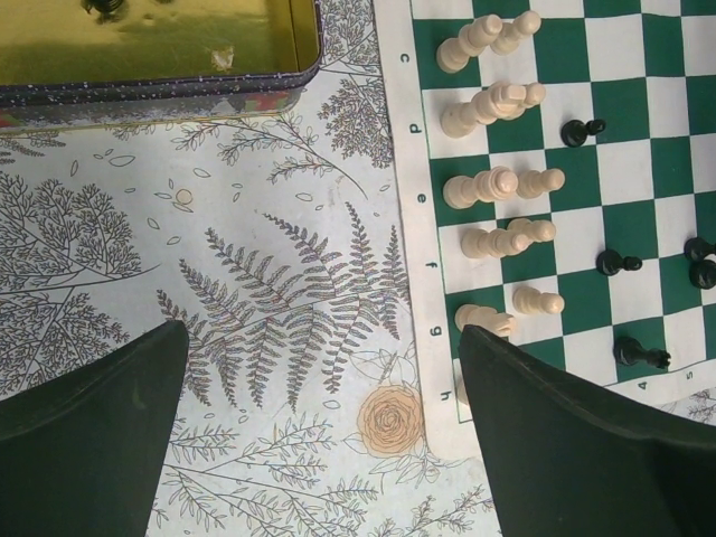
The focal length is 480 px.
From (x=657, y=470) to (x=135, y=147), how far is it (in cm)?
22.7

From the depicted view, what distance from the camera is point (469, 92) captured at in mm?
268

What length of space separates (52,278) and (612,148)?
1.036 feet

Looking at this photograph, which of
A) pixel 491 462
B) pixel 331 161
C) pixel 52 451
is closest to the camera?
pixel 52 451

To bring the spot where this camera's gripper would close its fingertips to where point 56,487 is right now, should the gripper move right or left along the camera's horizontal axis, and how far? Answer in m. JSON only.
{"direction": "left", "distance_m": 0.039}

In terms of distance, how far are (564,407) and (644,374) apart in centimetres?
27.3

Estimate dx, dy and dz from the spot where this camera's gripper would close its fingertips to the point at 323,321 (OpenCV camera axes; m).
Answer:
(-0.008, 0.007, 0.100)

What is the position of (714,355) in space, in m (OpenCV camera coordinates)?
(0.238, 0.058, 0.330)

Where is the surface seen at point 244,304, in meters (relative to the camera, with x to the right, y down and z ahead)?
(-0.057, 0.018, 0.236)

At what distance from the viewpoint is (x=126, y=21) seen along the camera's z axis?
8.36 inches

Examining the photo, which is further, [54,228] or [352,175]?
[352,175]

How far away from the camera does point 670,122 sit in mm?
311

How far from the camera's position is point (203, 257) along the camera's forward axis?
0.754 feet

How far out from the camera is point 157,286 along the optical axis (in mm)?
224

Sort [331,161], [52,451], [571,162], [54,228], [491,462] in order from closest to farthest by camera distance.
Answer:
[52,451] → [491,462] → [54,228] → [331,161] → [571,162]

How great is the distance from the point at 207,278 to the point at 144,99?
8.6 centimetres

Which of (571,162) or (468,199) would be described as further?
(571,162)

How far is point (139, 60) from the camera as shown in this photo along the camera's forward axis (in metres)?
0.214

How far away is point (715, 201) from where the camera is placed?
0.325 meters

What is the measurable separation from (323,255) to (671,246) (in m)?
0.228

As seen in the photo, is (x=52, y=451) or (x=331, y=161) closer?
(x=52, y=451)

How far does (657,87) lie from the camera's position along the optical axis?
30.7 centimetres

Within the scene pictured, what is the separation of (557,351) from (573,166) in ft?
0.363

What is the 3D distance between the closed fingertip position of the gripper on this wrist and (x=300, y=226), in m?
0.105

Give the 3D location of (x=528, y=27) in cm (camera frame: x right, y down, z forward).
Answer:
(8.6, -12.2, 24.7)

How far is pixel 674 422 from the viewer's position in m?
0.079

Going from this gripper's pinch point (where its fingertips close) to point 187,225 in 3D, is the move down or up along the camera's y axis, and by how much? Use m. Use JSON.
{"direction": "up", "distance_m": 0.041}
